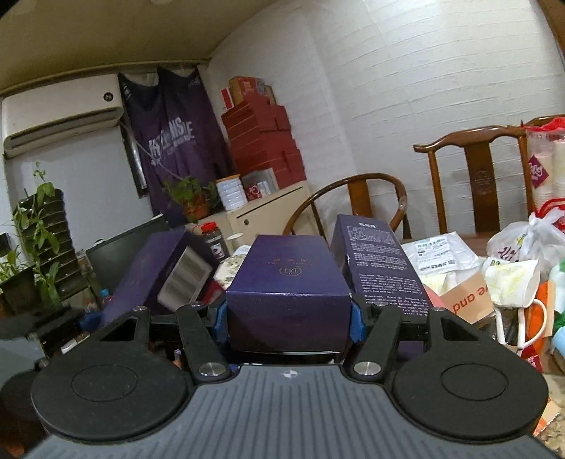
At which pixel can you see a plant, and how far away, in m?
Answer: [191, 198], 1.3 m
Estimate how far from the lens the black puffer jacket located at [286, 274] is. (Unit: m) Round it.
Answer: This image doesn't seem to have a black puffer jacket in it.
